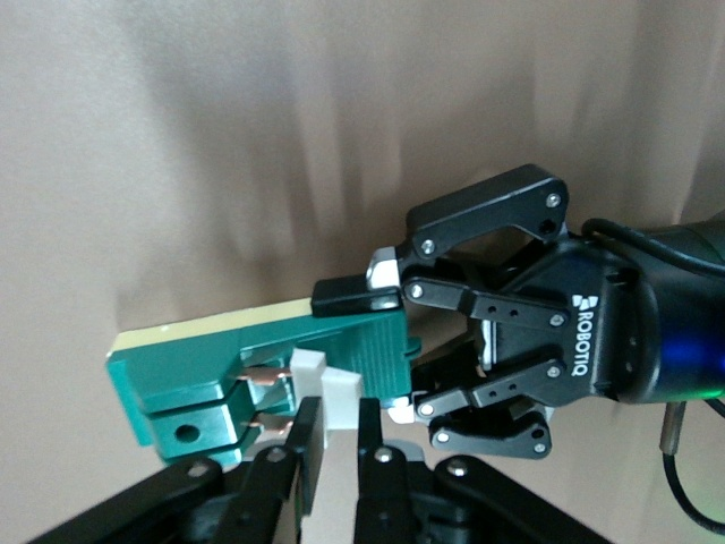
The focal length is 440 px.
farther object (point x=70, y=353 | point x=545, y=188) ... point x=70, y=353
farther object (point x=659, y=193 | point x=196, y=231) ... point x=659, y=193
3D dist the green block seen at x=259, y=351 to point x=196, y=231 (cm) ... 5.4
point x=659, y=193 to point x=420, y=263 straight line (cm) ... 13.4
